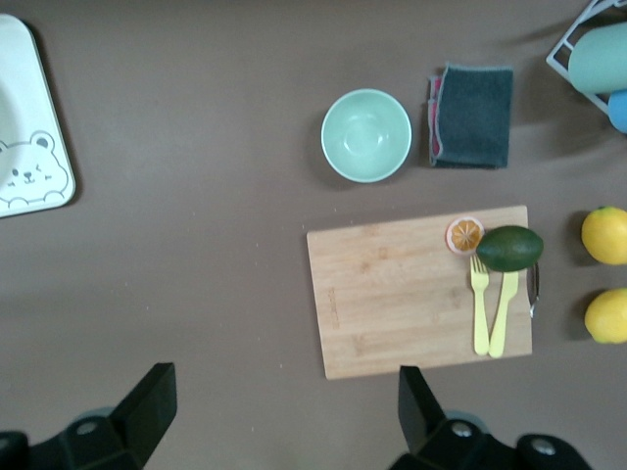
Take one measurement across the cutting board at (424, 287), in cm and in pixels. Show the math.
Actual size: about 23.9 cm
Opposite edges: (416, 219), (434, 366)
Apparent size = sqrt((434 - 416)^2 + (366 - 219)^2) = 148 px
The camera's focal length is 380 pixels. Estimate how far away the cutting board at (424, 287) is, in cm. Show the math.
Depth = focal length * actual size / apparent size = 380 * 23.9 / 148 = 61.4 cm
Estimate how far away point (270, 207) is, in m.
0.57
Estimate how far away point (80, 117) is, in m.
0.56
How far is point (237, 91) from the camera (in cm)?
54.7
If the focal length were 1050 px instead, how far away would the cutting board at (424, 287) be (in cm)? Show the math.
Depth = focal length * actual size / apparent size = 1050 * 23.9 / 148 = 169.6 cm
